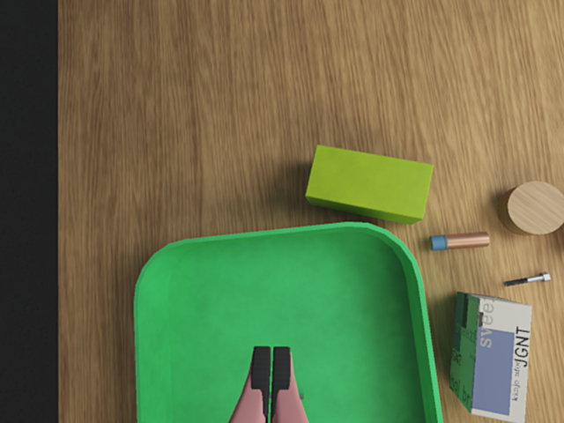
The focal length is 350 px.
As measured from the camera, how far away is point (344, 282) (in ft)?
1.158

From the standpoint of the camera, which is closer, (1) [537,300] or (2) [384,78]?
(1) [537,300]

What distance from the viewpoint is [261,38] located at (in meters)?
0.406

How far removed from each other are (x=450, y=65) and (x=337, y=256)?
0.749 ft

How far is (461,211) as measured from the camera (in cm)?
34.5

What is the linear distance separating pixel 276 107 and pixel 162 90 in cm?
14.1

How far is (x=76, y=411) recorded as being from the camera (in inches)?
15.27

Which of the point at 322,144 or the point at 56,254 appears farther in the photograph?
the point at 56,254

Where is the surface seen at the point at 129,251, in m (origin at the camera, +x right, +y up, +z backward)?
(-0.172, -0.045, -0.401)

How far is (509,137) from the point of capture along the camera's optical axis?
0.346 meters

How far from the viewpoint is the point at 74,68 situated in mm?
445

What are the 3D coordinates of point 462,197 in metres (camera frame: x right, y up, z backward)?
(0.176, 0.013, -0.347)

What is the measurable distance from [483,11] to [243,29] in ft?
0.841

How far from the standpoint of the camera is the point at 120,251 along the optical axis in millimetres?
403

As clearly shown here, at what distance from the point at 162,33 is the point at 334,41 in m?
0.208

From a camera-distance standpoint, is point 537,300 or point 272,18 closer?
point 537,300

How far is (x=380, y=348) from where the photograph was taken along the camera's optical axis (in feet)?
1.114

